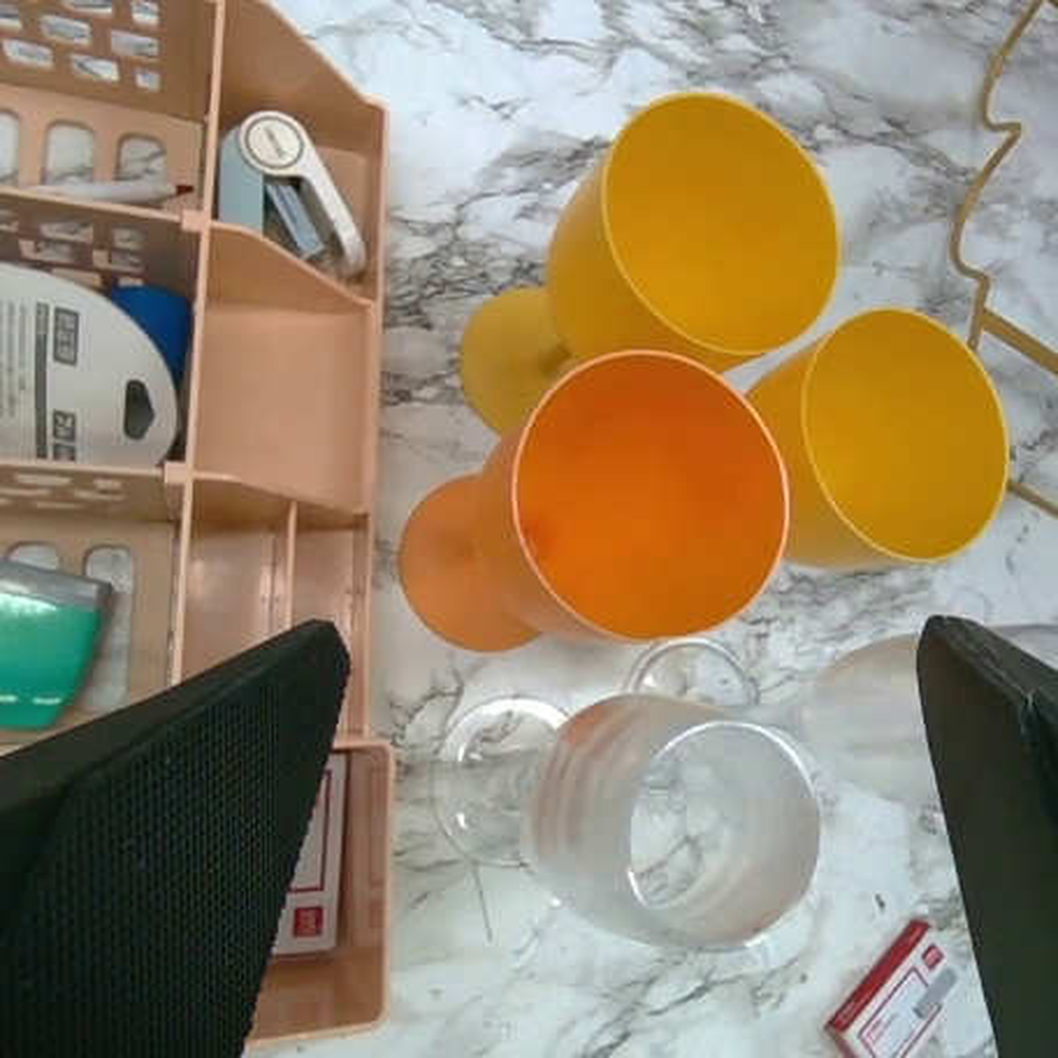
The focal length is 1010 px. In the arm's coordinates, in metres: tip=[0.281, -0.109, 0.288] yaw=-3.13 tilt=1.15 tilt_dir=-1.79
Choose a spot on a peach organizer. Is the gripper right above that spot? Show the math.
Peach organizer: pixel (56, 38)
Going straight down, the gripper lands at: (333, 706)
Gap right in the picture: about -0.115 m
Gap up in the picture: about 0.224 m
Picture right, in the arm's axes = (cos(yaw), sin(yaw)) = (cos(-3.13), sin(-3.13)) = (-1.000, -0.012)
Picture up, in the arm's axes = (-sin(yaw), cos(yaw)) = (0.012, -1.000)
Move = gap right * picture right + gap up * picture up = -0.115 * (-1.000, -0.012) + 0.224 * (0.012, -1.000) = (0.118, -0.223) m
Goal = tip + move = (0.281, -0.109) + (0.118, -0.223) = (0.399, -0.332) m
Distance to move = sqrt(0.118^2 + (-0.223)^2) = 0.252 m
Lined up (within 0.02 m)? 0.252 >= 0.02, so no
